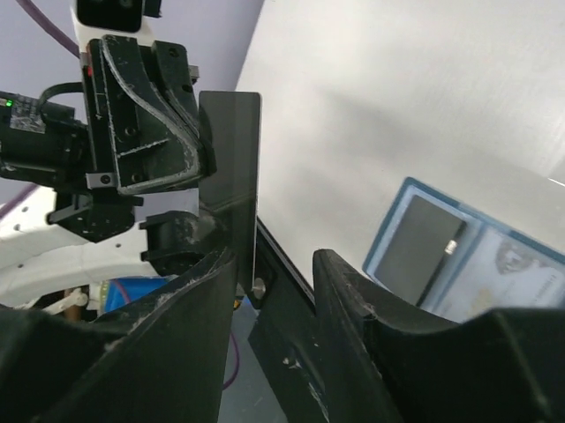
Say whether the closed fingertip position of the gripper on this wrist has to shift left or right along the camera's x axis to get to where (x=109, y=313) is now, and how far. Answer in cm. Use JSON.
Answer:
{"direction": "left", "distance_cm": 3.5}

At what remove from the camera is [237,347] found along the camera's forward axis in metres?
0.535

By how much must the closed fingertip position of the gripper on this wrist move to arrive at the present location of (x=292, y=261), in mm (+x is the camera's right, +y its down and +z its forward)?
(18, 49, 298)

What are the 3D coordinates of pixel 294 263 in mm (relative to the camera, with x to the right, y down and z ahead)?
(18, 69, 443)

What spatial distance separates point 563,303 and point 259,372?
378 millimetres

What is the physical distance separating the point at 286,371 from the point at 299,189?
0.748 ft

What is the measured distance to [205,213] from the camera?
6.78 inches

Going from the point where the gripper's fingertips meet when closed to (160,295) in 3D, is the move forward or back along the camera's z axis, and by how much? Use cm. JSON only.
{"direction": "back", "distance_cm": 6.1}

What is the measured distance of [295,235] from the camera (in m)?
0.447

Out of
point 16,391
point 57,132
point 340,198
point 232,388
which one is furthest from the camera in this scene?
point 232,388

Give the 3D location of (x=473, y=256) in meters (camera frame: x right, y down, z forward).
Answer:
(0.142, 0.035, 0.252)

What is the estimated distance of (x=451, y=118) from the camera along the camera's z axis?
28.7 centimetres

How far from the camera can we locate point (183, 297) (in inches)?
3.39

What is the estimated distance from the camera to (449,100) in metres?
0.290

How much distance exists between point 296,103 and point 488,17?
25.3 cm

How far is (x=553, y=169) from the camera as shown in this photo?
0.224m

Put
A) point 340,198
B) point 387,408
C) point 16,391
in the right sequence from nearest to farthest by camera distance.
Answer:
point 16,391, point 387,408, point 340,198

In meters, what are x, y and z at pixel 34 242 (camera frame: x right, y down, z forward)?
(-0.256, 0.035, 0.358)

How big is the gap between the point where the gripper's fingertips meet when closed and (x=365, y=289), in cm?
6.2

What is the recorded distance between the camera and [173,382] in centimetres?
6.6

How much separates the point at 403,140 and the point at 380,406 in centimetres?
29.6

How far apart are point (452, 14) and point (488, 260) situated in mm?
211

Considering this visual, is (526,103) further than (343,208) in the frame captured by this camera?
No

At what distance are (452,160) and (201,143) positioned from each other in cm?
21.1

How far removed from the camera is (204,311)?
0.299 feet

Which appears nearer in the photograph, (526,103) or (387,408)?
(387,408)

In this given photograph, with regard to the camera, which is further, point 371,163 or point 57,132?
point 371,163
